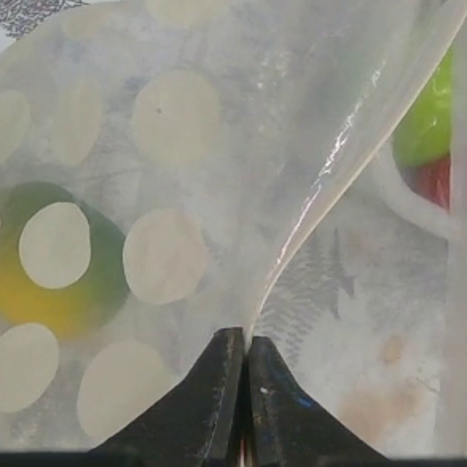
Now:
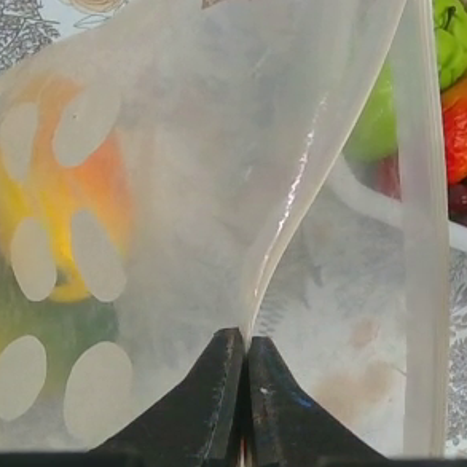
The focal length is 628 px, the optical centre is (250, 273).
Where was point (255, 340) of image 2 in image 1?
on the gripper
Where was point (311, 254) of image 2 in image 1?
[345, 263]
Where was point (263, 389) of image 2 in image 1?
on the gripper
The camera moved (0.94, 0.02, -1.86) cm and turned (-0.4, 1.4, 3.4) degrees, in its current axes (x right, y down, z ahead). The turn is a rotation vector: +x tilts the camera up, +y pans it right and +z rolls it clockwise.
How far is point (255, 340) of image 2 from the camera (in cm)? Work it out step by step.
Match in image 1: it moves with the camera, so can't triangulate
Depth ≈ 13.5 cm
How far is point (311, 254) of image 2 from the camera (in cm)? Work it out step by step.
Match in image 1: (345, 263)
Lens distortion: small
Without the rotation = (345, 263) rotated by (0.4, -1.4, -3.4) degrees = (328, 254)
Disparity in x = 328 - 311 = 17 px
Pixels from centre = 328 - 250 = 78 px
Depth = (focal length * move right - pixels from centre * move ahead) / disparity = (628 * 0.94 - 78 * (-1.86)) / 17 = (590.32 - (-145.08)) / 17 = 735.4 / 17 = 43.3 cm
